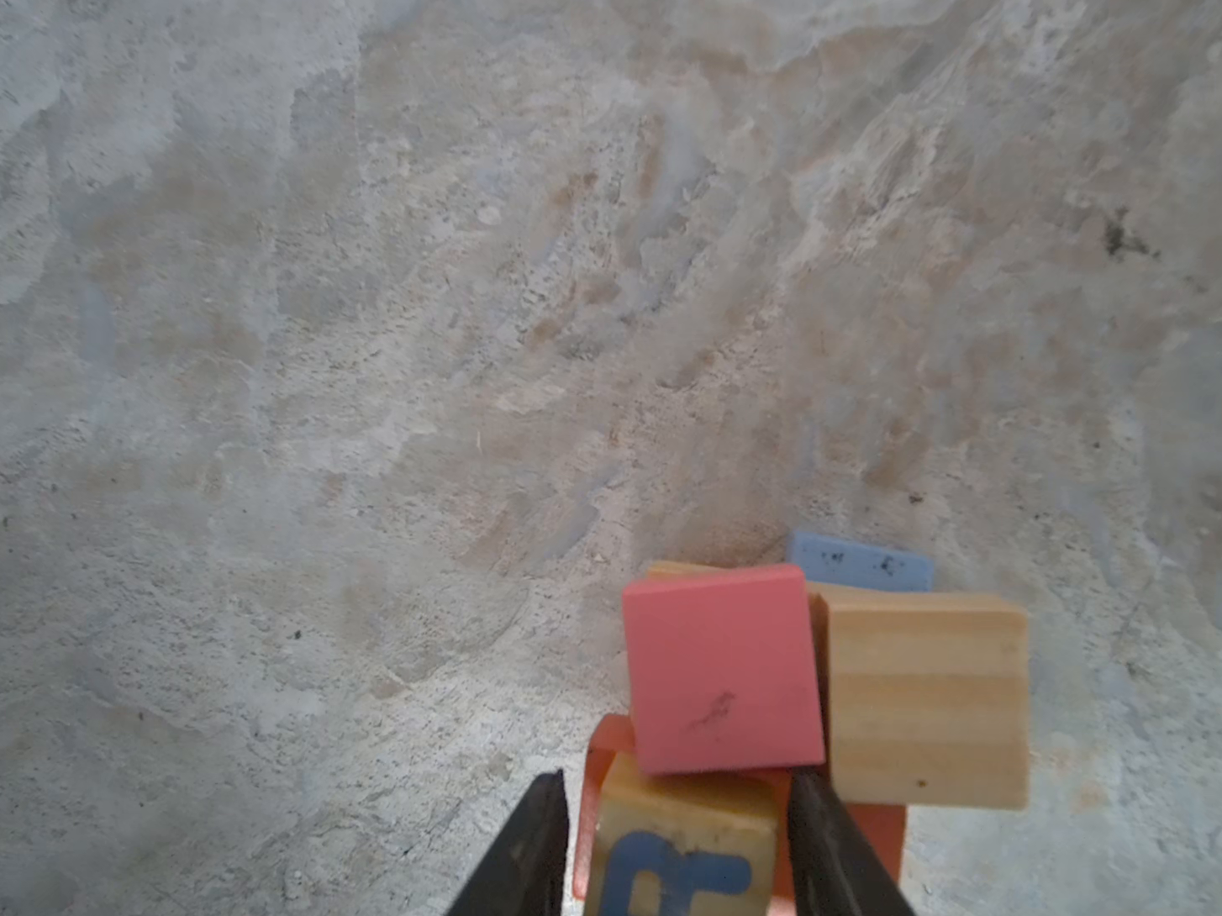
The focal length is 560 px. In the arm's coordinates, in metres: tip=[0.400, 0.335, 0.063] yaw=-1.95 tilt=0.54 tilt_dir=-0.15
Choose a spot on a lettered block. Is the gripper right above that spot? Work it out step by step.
Lettered block: at (685, 840)
Spot straight below the gripper: (669, 809)
Error right in the image ≈ 0.003 m
Error up in the image ≈ -0.002 m
Image right, in the arm's axes = (cos(yaw), sin(yaw)) = (cos(-1.95), sin(-1.95)) = (-0.370, -0.929)
Image up, in the arm's axes = (-sin(yaw), cos(yaw)) = (0.929, -0.370)
Move = error right × image right + error up × image up = 0.003 × (-0.370, -0.929) + (-0.002) × (0.929, -0.370) = (-0.003, -0.002) m
New position = tip + move = (0.400, 0.335) + (-0.003, -0.002) = (0.397, 0.333) m
Length of the move = √((-0.003)² + (-0.002)²) = 0.004 m
Lined up (within 0.02 m)? 0.004 < 0.02, so yes
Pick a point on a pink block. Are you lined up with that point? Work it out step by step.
Pink block: at (718, 630)
Spot straight below the gripper: (669, 809)
Error right in the image ≈ 0.008 m
Error up in the image ≈ 0.028 m
Image right, in the arm's axes = (cos(yaw), sin(yaw)) = (cos(-1.95), sin(-1.95)) = (-0.370, -0.929)
Image up, in the arm's axes = (-sin(yaw), cos(yaw)) = (0.929, -0.370)
Move = error right × image right + error up × image up = 0.008 × (-0.370, -0.929) + 0.028 × (0.929, -0.370) = (0.023, -0.018) m
New position = tip + move = (0.400, 0.335) + (0.023, -0.018) = (0.423, 0.317) m
Length of the move = √(0.023² + (-0.018)²) = 0.029 m
Lined up (within 0.02 m)? 0.029 ≥ 0.02, so no
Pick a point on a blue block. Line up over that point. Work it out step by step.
Blue block: at (836, 560)
Spot straight below the gripper: (669, 809)
Error right in the image ≈ 0.031 m
Error up in the image ≈ 0.036 m
Image right, in the arm's axes = (cos(yaw), sin(yaw)) = (cos(-1.95), sin(-1.95)) = (-0.370, -0.929)
Image up, in the arm's axes = (-sin(yaw), cos(yaw)) = (0.929, -0.370)
Move = error right × image right + error up × image up = 0.031 × (-0.370, -0.929) + 0.036 × (0.929, -0.370) = (0.022, -0.042) m
New position = tip + move = (0.400, 0.335) + (0.022, -0.042) = (0.422, 0.293) m
Length of the move = √(0.022² + (-0.042)²) = 0.047 m
Lined up already (within 0.02 m)? 0.047 ≥ 0.02, so no
